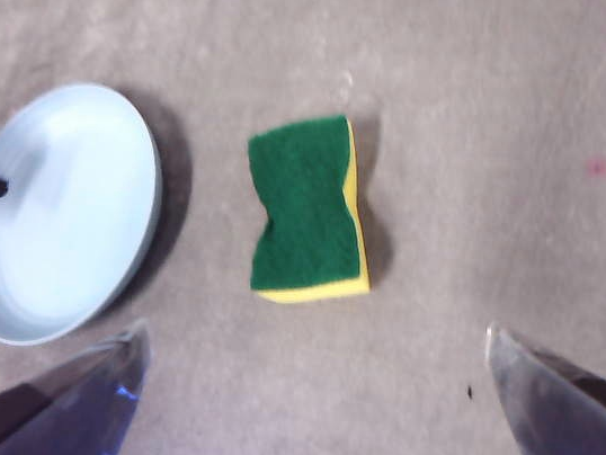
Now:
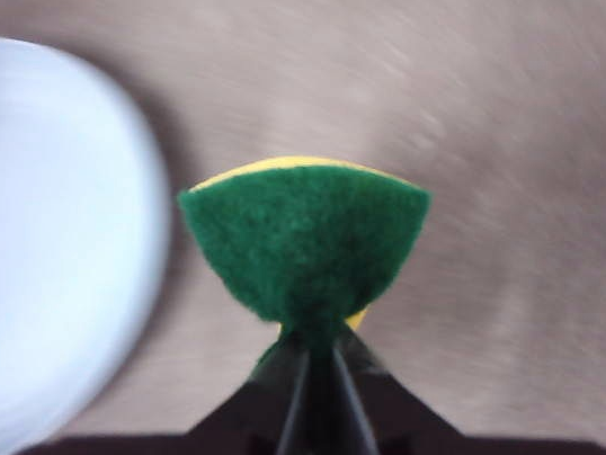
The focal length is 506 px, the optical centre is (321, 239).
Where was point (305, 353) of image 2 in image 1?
on the gripper
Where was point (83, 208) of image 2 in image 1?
[141, 187]
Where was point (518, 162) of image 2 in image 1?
[413, 91]
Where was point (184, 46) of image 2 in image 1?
[195, 76]
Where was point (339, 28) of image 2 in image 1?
[288, 37]
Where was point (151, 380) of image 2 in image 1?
[187, 287]
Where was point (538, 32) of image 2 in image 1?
out of view
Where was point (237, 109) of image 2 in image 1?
[228, 105]
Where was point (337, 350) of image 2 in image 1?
on the gripper
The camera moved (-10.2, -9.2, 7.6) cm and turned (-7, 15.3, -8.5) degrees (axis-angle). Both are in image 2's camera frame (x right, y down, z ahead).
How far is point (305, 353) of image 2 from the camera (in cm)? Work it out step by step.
In image 1: it moves with the camera, so can't triangulate
Depth by eye ≈ 11.2 cm
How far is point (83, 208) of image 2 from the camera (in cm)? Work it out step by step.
In image 1: (141, 187)
Lens distortion: small
Corrected for the turn = (141, 187) rotated by (7, -15.3, 8.5) degrees = (-22, 69)
Disparity in y = 69 - 208 = -139 px
Pixels from centre = 69 - 239 = -170 px
Depth = (focal length * move down - pixels from centre * move ahead) / disparity = (506 * (-9.2) - (-170) * 7.6) / (-139) = (-4655.2 - (-1292)) / (-139) = -3363.2 / (-139) = 24.2 cm
